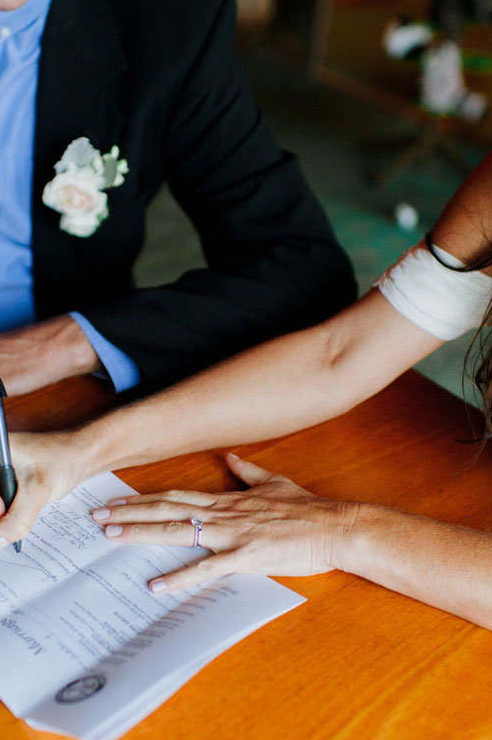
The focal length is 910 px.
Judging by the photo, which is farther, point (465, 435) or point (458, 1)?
point (458, 1)

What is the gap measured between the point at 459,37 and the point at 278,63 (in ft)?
7.42

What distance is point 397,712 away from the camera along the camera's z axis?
0.88m

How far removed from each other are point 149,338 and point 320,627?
592mm

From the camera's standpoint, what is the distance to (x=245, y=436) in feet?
4.07

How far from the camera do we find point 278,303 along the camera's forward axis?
151cm

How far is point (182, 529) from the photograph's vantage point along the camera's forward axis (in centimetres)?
103

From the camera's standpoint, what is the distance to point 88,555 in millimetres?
1005

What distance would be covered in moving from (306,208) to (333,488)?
2.09 ft

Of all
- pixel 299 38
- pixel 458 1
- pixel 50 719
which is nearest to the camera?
pixel 50 719

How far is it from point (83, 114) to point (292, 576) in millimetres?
929

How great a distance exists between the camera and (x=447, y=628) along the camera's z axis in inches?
38.9

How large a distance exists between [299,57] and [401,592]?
6601mm

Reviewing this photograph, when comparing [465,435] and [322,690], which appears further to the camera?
[465,435]

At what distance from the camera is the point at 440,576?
1.01m

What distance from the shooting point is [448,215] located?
52.1 inches

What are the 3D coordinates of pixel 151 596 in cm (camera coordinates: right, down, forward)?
(-10, 24, 96)

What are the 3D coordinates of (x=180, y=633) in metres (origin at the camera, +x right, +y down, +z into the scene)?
(-0.07, 0.26, 0.91)

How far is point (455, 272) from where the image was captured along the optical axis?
131 cm

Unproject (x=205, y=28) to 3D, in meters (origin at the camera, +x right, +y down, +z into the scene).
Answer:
(-0.07, -0.60, 1.62)

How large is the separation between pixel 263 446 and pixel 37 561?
38 cm

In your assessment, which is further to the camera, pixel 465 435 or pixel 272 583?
pixel 465 435

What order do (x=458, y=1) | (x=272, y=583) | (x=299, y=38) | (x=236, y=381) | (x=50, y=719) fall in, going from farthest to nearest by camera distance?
(x=299, y=38)
(x=458, y=1)
(x=236, y=381)
(x=272, y=583)
(x=50, y=719)
